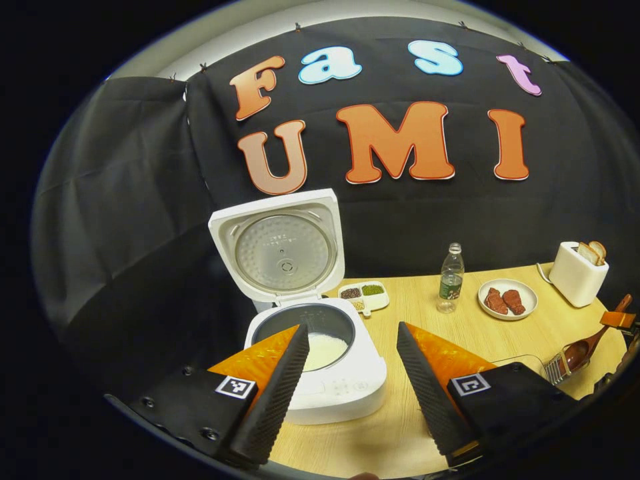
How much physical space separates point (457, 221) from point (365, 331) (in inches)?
20.47

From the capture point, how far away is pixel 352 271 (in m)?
0.829

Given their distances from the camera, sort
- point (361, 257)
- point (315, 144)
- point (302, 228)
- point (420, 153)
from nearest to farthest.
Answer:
1. point (302, 228)
2. point (420, 153)
3. point (315, 144)
4. point (361, 257)

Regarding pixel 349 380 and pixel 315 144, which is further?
pixel 315 144

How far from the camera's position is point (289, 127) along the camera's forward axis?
683mm

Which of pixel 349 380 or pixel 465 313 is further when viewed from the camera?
pixel 465 313

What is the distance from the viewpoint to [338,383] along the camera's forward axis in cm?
22.9

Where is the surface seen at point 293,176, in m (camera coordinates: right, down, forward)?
(-0.107, -0.273, 0.775)

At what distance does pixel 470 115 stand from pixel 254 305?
1484mm

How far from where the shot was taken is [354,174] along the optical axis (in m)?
0.668

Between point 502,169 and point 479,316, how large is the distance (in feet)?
1.693

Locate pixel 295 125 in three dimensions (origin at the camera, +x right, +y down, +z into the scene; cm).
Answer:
(-10.4, -47.2, 67.0)

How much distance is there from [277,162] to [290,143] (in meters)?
0.108

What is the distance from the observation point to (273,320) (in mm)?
422

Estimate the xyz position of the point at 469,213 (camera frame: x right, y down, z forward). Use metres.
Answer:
(0.481, -0.102, 0.565)

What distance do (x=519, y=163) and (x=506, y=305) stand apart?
19.88 inches

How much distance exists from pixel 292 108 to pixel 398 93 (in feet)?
1.240

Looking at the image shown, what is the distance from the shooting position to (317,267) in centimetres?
43.4

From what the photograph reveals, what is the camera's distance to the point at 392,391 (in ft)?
0.998

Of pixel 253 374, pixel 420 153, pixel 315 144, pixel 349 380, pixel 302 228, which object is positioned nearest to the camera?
pixel 253 374

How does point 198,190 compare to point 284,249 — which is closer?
point 284,249

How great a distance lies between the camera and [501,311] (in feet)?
1.261

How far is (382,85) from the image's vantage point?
0.488 meters
